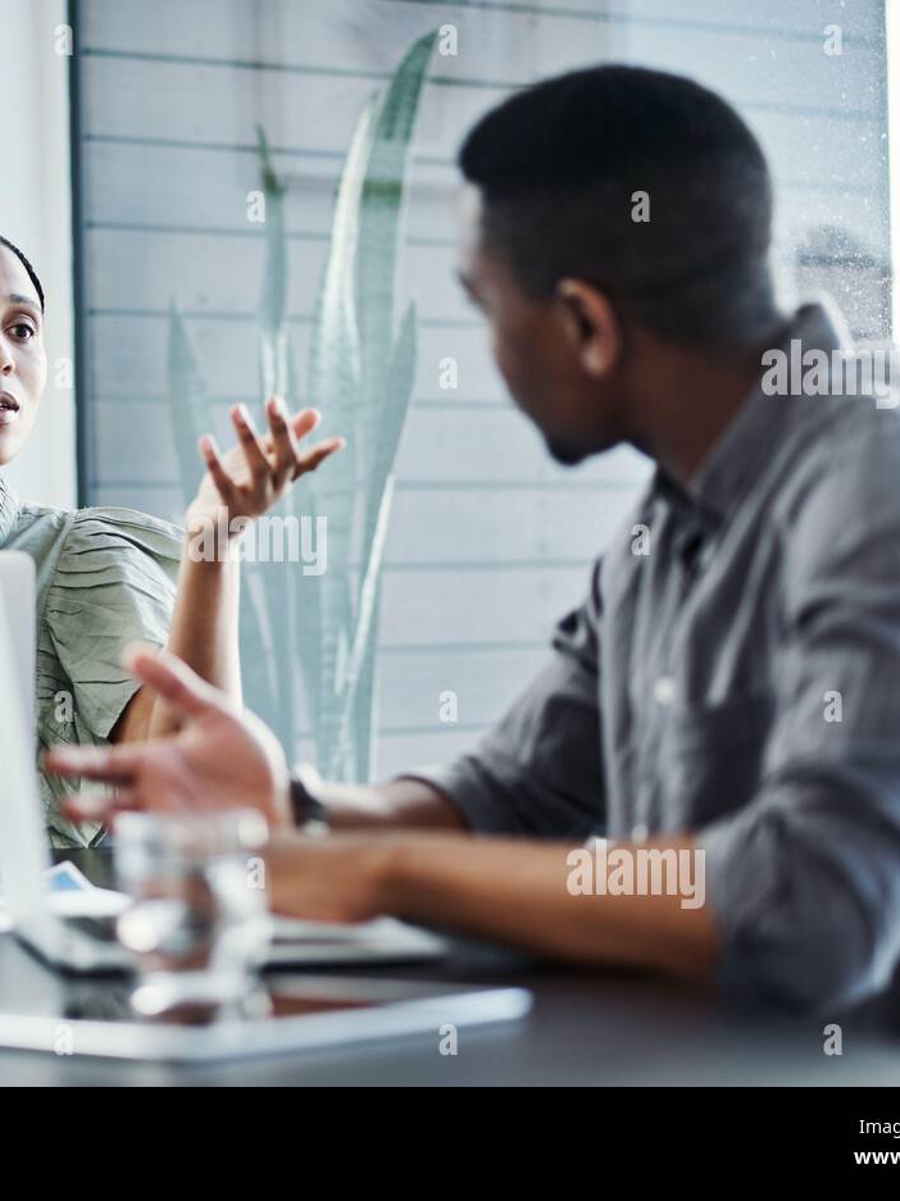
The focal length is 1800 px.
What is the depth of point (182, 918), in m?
0.970
